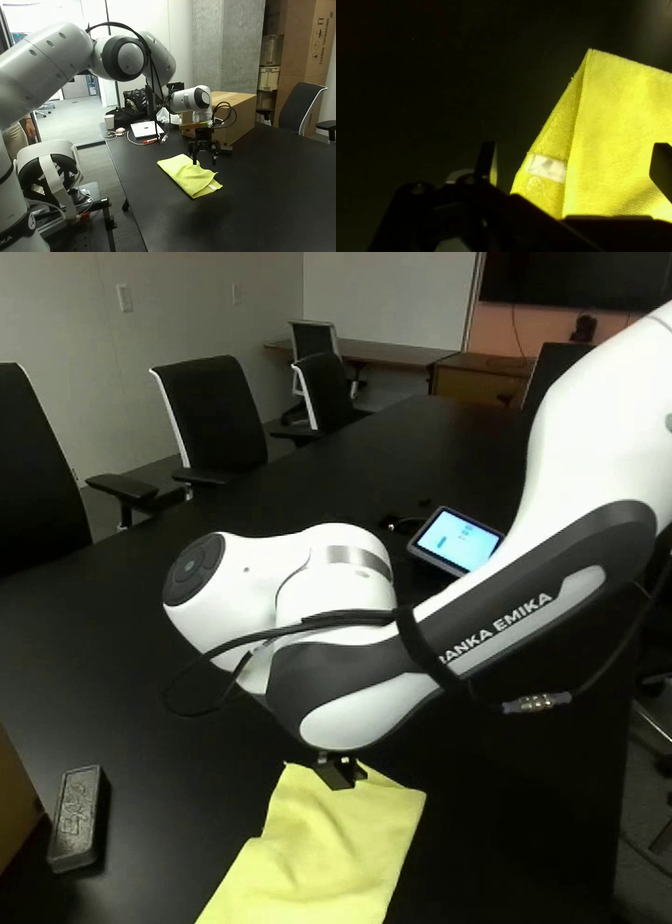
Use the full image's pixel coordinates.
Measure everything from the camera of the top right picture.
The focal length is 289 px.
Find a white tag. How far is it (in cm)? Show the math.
Pixel: (547, 168)
Edge pixels: (528, 162), (565, 173)
Size in the image = sqrt((565 - 528)^2 + (173 - 162)^2) = 39 px
Actual size ≈ 3.5 cm
Depth = focal length * actual size / size in the image = 289 * 3.5 / 39 = 25.9 cm
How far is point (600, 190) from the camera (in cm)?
24.8
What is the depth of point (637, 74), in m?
0.255
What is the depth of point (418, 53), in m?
0.318
